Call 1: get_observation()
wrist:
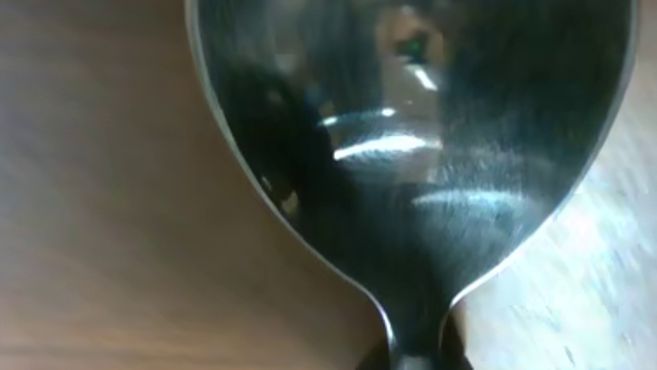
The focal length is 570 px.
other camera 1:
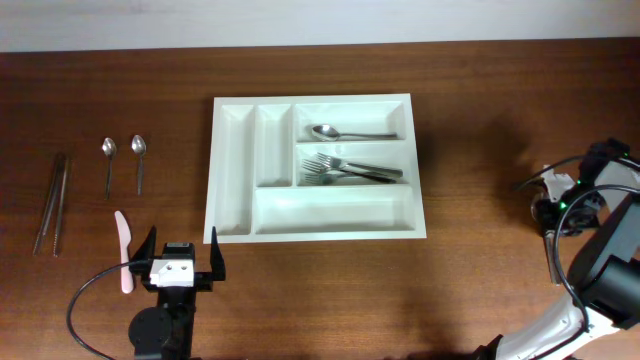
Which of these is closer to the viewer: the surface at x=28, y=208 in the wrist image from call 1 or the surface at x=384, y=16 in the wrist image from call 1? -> The surface at x=384, y=16 in the wrist image from call 1 is nearer the lens.
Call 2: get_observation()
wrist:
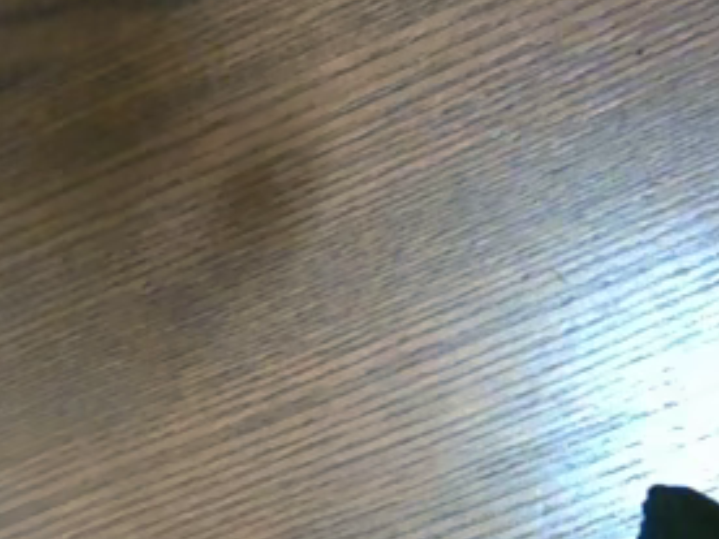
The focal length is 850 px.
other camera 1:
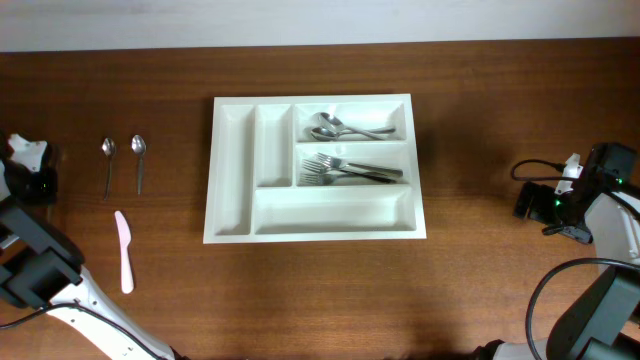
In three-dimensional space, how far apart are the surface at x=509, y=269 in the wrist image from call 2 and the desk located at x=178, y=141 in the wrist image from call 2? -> About 6.2 cm, straight-line.
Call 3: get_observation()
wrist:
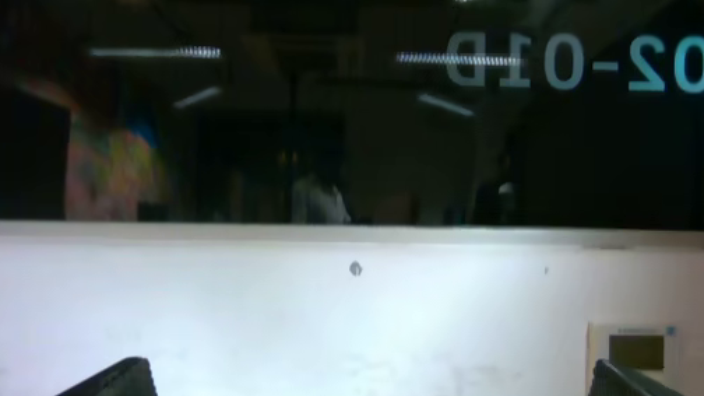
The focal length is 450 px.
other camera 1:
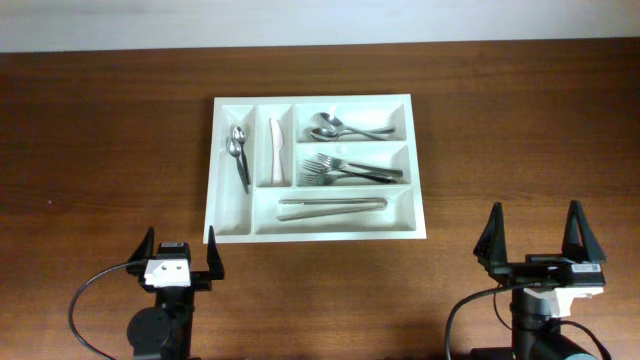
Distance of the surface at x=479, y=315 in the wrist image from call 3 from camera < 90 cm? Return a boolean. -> True
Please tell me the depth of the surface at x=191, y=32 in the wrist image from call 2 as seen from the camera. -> It's roughly 13.8 cm from the lens.
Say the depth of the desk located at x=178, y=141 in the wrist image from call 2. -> Looks like 14.2 cm.
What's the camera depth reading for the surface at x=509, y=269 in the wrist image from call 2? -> 15.5 cm.
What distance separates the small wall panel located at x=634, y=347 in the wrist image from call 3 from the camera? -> About 62.2 cm.
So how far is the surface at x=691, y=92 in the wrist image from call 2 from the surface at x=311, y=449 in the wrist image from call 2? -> Best guess: 9.1 cm.
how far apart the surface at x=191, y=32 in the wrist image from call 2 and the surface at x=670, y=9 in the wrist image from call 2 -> Approximately 8.0 cm.
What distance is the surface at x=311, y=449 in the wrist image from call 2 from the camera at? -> 16.0 cm or so.
